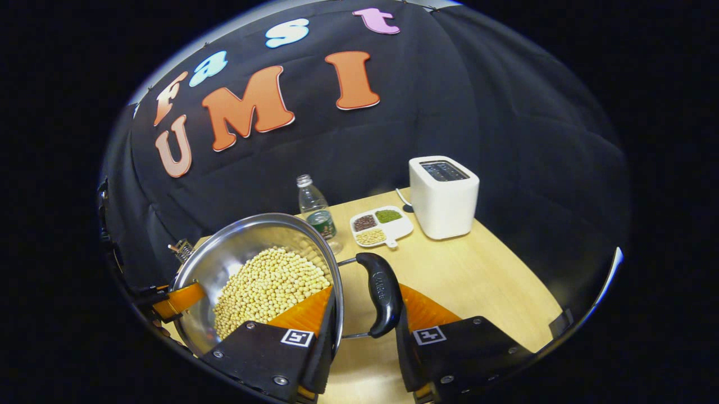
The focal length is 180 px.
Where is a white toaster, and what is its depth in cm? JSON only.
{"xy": [442, 183], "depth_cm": 32.3}
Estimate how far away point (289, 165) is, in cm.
62.4
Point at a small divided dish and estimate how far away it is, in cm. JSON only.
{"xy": [397, 228], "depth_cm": 44.7}
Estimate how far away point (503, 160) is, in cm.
55.1
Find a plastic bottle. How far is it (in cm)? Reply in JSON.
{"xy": [313, 202], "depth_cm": 35.8}
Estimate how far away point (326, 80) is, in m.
0.486
